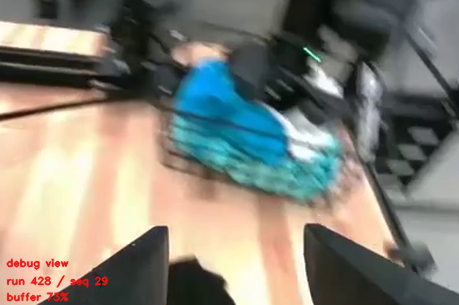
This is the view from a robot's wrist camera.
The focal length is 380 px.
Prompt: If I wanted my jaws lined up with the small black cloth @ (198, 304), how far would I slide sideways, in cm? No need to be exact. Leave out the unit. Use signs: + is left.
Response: 2

